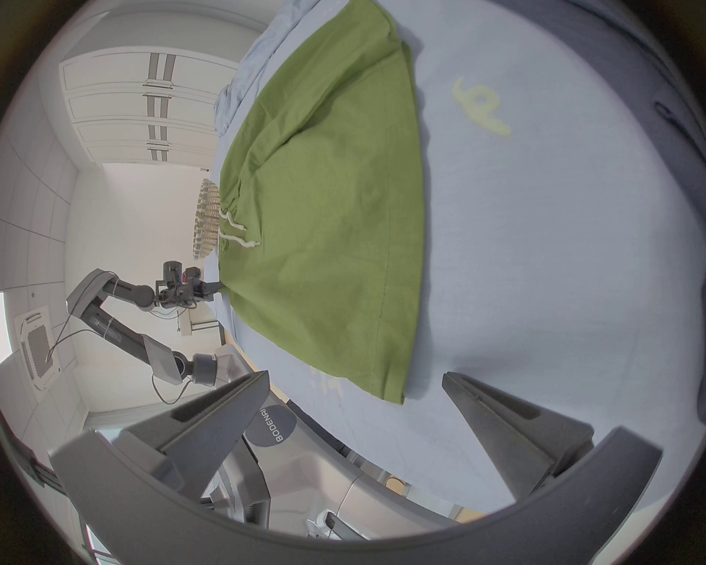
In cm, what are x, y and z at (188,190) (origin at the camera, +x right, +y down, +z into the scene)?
(-207.3, -115.9, 179.1)

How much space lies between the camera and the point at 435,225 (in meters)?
0.09

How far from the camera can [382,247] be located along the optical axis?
4.31 inches

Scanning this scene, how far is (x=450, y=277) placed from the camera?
86 mm

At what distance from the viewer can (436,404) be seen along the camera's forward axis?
9.0 centimetres

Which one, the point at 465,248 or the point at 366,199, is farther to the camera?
the point at 366,199

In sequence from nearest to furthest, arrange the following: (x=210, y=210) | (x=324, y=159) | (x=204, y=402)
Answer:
(x=204, y=402) < (x=324, y=159) < (x=210, y=210)

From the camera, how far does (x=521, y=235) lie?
0.06m

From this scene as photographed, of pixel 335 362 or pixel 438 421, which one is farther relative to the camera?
pixel 335 362

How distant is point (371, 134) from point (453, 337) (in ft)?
0.44

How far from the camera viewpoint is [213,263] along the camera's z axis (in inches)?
23.93

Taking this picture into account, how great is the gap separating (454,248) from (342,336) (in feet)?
0.28

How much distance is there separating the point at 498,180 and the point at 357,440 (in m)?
0.20

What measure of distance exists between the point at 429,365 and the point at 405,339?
0.02m

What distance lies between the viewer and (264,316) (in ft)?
0.66

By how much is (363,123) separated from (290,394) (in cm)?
28.7

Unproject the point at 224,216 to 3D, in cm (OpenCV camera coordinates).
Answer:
(-29.2, -15.1, 37.0)

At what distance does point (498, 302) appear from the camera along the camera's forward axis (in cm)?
7.1

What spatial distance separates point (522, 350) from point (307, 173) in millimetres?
199

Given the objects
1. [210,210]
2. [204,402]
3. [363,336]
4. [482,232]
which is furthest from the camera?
[210,210]

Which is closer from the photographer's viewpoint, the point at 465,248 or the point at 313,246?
the point at 465,248

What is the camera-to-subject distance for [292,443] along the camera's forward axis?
190mm

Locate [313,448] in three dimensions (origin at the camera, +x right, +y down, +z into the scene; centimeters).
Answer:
(-4.8, 20.3, 18.5)
